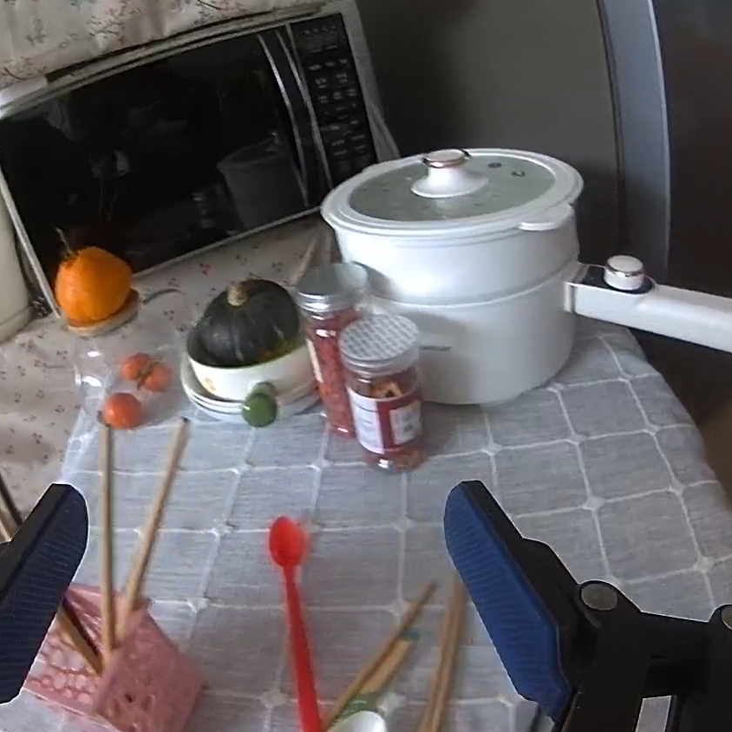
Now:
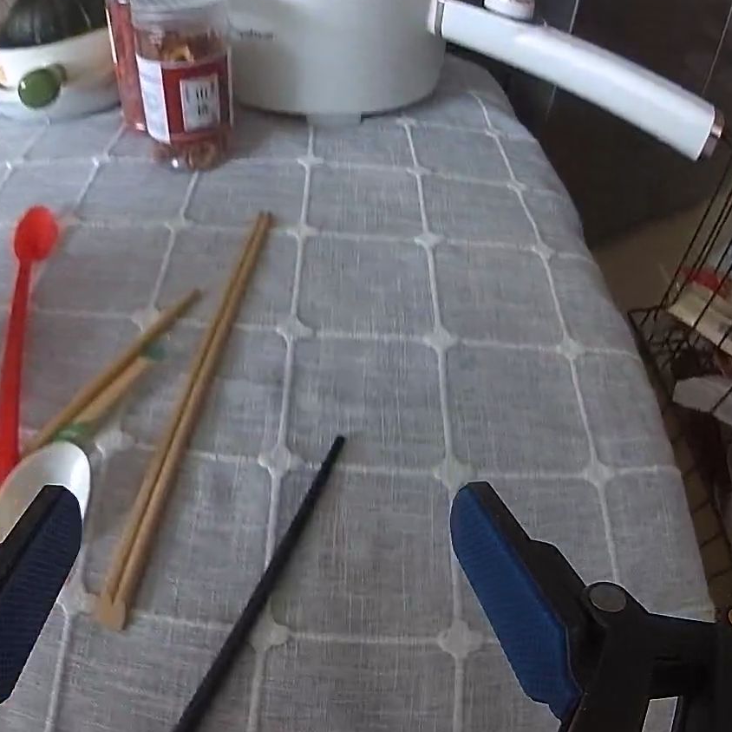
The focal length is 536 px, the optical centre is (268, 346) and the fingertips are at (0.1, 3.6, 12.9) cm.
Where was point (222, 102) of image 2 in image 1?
[421, 417]
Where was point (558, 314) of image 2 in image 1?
[693, 539]
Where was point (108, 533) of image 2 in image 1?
out of view
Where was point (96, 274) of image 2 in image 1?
[347, 574]
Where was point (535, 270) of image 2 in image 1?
[673, 507]
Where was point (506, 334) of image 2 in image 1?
[657, 568]
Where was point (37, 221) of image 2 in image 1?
[285, 531]
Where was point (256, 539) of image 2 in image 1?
out of view
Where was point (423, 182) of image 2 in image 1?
[581, 449]
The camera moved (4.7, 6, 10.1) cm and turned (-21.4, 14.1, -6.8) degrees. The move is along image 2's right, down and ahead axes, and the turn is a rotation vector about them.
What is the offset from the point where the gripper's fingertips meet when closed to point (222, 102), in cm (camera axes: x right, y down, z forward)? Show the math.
In image 1: (421, 417)
Lens distortion: too large to triangulate
Depth ≈ 30.5 cm
Right of the camera ≈ -2.9 cm
Down from the camera ≈ -15.0 cm
Offset = (right, down, depth) - fingertips = (-2.9, -15.0, 30.5) - (0.1, 3.6, 12.9) = (-3.0, -18.6, 17.6) cm
Between the fingers? no
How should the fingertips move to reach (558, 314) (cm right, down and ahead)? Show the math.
In image 1: (693, 539)
Lens distortion: too large to triangulate
Depth ≈ 25.3 cm
Right of the camera ≈ 15.3 cm
Down from the camera ≈ -1.7 cm
Offset = (right, down, depth) - fingertips = (15.3, -1.7, 25.3) - (0.1, 3.6, 12.9) = (15.2, -5.3, 12.4) cm
Between the fingers? no
